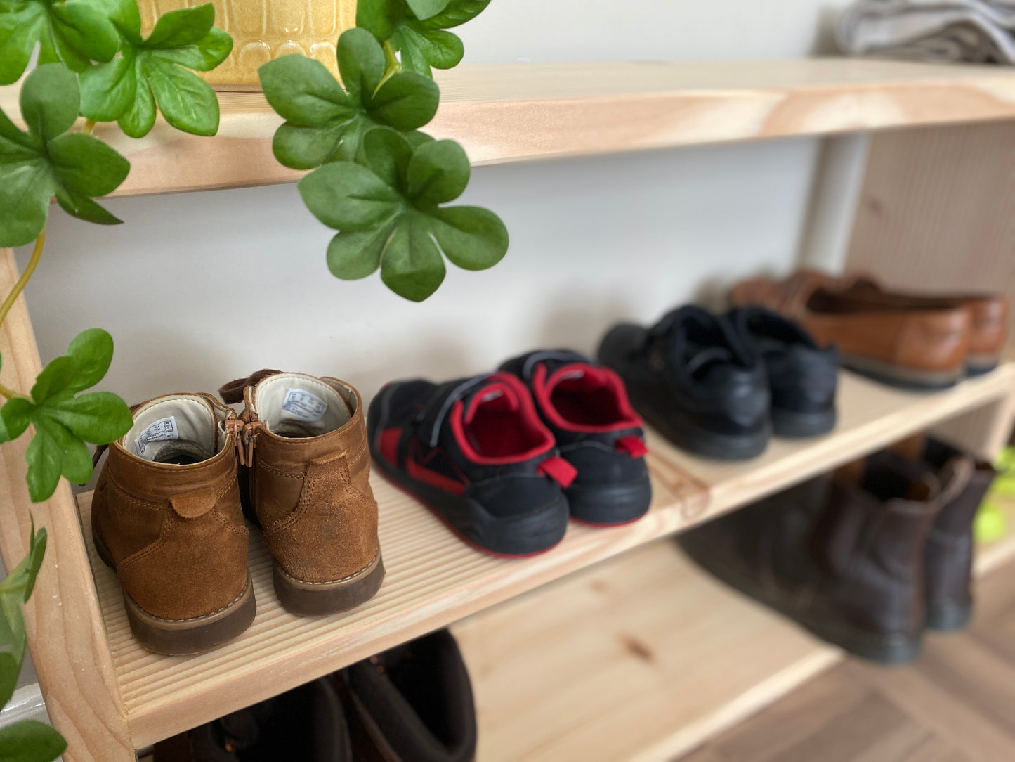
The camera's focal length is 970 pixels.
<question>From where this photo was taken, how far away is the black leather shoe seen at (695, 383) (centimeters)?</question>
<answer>From the viewpoint of this photo, the black leather shoe seen at (695, 383) is 62.4 cm away.</answer>
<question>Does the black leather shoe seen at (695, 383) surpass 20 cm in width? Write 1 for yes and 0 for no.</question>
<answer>0</answer>
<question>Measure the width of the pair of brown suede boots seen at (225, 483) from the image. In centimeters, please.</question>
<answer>The estimated width of the pair of brown suede boots seen at (225, 483) is 12.9 cm.</answer>
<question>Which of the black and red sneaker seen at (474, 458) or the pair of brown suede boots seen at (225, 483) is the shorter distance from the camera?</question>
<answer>Of the two, the black and red sneaker seen at (474, 458) and the pair of brown suede boots seen at (225, 483), the one nearest the camera is the pair of brown suede boots.</answer>
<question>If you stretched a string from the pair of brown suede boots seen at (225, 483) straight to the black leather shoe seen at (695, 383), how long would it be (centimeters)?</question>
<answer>The distance of the pair of brown suede boots seen at (225, 483) from the black leather shoe seen at (695, 383) is about 31.5 cm.</answer>
